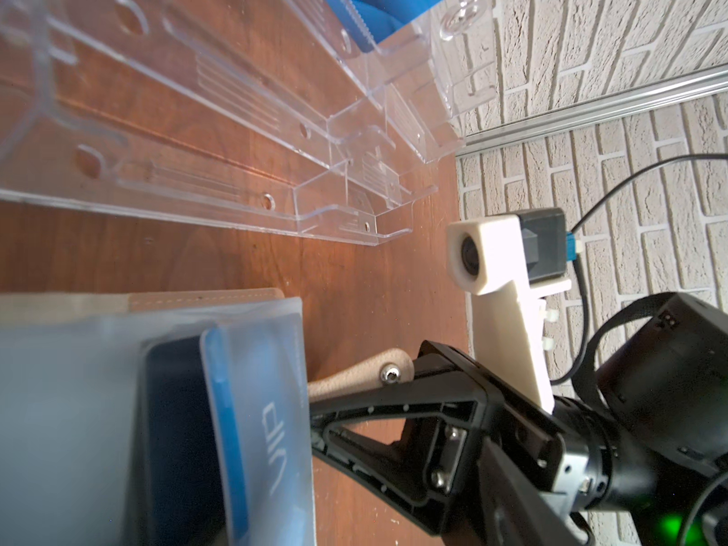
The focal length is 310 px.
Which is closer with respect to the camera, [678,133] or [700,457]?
[700,457]

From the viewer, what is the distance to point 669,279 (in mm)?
525

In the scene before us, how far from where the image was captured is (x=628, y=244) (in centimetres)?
56.0

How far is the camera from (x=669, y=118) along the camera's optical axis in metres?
0.56

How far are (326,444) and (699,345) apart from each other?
0.565ft

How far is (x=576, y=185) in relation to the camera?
61.3 centimetres

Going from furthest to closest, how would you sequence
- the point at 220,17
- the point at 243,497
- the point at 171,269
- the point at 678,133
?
the point at 678,133 → the point at 220,17 → the point at 171,269 → the point at 243,497

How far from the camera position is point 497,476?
73 millimetres

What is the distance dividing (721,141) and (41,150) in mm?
867

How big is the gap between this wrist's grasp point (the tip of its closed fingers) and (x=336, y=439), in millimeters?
48

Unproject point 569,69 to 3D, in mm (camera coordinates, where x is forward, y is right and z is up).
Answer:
(531, 369, 340)

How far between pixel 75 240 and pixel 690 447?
24.5cm

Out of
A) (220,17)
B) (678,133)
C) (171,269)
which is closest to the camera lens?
(171,269)

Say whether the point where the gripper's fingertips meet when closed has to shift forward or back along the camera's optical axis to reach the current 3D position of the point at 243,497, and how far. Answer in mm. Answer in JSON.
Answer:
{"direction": "back", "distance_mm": 28}

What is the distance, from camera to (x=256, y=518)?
68 mm

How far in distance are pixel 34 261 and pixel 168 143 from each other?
4.8 cm

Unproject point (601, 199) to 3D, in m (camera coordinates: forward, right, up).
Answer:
(0.588, 0.481, 0.139)

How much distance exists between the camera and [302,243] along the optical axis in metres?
0.16

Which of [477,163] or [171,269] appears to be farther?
[477,163]

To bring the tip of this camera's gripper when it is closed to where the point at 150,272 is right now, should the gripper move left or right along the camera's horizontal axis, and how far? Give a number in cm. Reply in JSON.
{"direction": "left", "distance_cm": 6.9}

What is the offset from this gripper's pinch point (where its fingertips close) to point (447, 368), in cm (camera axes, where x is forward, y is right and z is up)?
(5.4, 3.5, 0.8)

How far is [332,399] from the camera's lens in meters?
0.13

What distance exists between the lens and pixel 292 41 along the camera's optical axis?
16.8cm

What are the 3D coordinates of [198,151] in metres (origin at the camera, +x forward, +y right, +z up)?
(0.112, -0.057, 0.039)

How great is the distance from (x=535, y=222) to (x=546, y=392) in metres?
0.07

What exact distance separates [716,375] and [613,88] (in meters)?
0.67

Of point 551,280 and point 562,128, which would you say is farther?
point 562,128
